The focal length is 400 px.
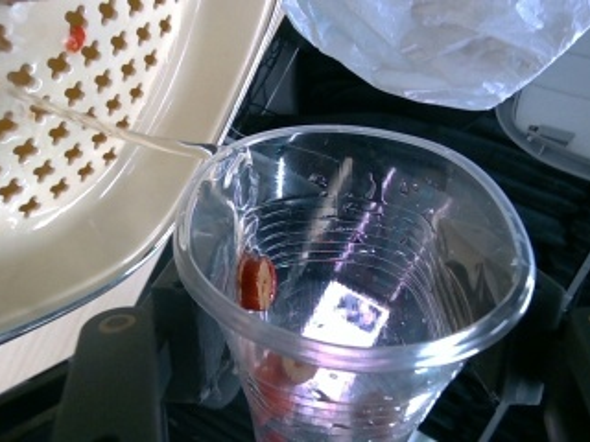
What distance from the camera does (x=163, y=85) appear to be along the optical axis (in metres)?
0.150

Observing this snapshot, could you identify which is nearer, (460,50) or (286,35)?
(460,50)

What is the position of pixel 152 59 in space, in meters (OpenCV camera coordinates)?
(-0.050, -0.056, 0.140)

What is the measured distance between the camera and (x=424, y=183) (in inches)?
4.26

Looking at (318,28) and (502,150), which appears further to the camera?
(502,150)

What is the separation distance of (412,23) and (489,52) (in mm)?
45

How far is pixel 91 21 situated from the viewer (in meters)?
0.107

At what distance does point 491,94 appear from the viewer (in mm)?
236

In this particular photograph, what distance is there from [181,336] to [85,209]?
3.48 inches

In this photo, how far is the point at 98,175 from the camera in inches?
5.65

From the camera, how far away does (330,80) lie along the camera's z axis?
2.425 meters

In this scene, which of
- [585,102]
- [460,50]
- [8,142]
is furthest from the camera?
[585,102]

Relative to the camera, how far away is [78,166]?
132 millimetres

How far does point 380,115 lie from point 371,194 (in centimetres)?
233.0

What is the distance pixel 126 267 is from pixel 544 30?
7.96 inches

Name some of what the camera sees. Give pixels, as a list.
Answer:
- clear plastic cup (353, 304)

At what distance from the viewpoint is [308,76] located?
250.9cm

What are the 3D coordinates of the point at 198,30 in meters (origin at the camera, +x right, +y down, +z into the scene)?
(-0.035, -0.070, 0.147)
